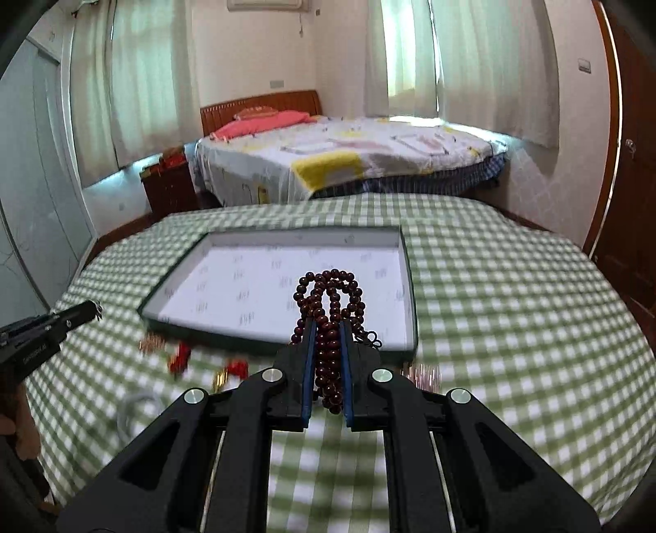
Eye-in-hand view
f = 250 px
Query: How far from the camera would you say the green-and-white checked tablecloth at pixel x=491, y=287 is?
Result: 0.289 m
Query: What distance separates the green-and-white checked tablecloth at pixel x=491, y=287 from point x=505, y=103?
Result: 1.500 m
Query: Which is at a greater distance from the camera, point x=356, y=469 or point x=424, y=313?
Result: Point x=424, y=313
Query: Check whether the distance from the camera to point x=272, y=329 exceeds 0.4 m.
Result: No
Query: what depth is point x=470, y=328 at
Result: 0.242 m
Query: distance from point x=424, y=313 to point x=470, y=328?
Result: 0.057 m
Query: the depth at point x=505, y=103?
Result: 1.003 m
